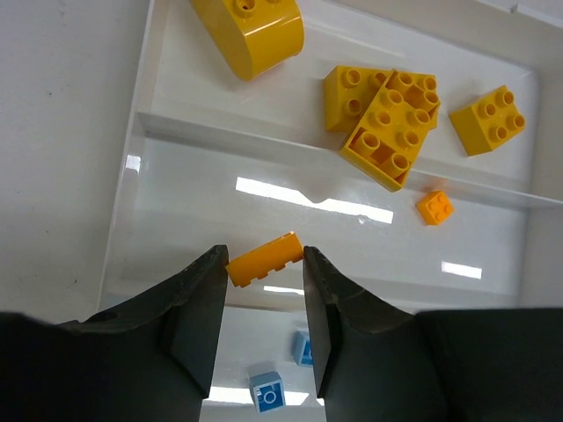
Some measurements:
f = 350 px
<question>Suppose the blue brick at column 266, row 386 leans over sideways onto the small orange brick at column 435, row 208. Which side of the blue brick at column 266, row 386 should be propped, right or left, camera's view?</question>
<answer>right</answer>
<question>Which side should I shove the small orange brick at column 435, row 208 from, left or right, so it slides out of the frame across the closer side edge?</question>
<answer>left</answer>
